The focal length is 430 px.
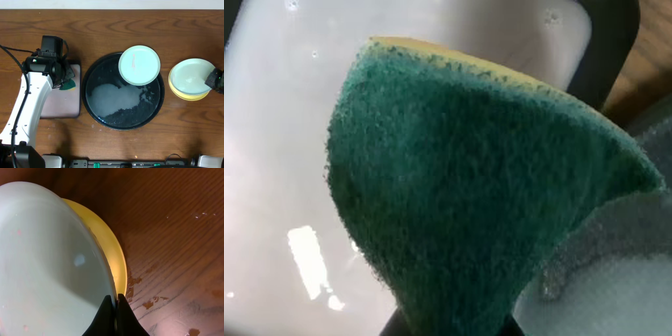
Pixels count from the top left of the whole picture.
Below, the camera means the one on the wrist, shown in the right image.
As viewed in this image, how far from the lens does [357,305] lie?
0.803ft

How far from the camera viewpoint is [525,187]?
0.066 metres

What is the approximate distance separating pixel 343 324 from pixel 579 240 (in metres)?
0.144

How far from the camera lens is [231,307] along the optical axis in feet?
0.789

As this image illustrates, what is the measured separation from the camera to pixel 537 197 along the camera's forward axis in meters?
0.066

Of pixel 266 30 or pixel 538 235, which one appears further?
pixel 266 30

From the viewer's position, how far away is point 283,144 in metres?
0.228

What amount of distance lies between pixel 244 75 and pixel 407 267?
194 millimetres

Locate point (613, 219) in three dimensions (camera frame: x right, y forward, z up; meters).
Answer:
(0.096, 0.245, -0.030)

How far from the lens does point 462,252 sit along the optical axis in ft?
0.217

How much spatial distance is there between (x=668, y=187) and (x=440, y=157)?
0.221 metres

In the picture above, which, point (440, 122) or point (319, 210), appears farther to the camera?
point (319, 210)

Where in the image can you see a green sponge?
(462, 198)

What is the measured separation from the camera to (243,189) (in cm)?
23.1

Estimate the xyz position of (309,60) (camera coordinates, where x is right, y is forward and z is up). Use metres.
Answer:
(-0.072, 0.222, 0.056)

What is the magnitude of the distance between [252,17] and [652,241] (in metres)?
0.253

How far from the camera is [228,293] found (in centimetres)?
23.9

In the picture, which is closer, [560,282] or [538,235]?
[538,235]
